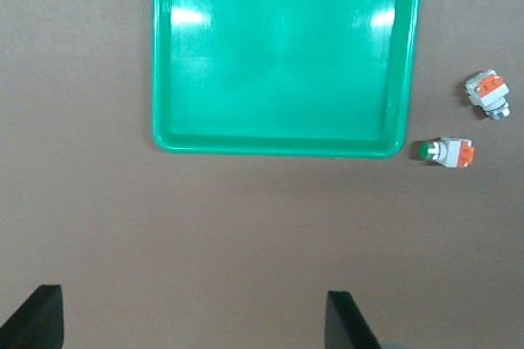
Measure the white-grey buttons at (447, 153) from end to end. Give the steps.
Real span ≈ 7.0 cm
Endpoints: (419, 153), (473, 153)
Span in pixels = 473 - 419 = 54 px
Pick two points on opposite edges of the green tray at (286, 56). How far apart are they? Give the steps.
Real span ≈ 33.6 cm
Endpoints: (152, 52), (412, 60)
Span in pixels = √((412 - 152)² + (60 - 52)²) = 260 px
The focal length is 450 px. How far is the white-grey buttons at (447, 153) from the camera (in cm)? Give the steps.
Depth = focal length · real span / span in pixels = 450 · 7.0 / 54 = 58.3 cm
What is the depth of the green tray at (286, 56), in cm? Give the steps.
Depth = focal length · real span / span in pixels = 450 · 33.6 / 260 = 58.2 cm
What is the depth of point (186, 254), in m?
0.66
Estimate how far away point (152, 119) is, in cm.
60.1
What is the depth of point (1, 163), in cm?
62.9
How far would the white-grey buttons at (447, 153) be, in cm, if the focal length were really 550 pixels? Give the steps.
Depth = focal length · real span / span in pixels = 550 · 7.0 / 54 = 71.3 cm
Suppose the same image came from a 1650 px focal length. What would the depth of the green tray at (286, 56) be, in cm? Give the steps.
Depth = focal length · real span / span in pixels = 1650 · 33.6 / 260 = 213.2 cm
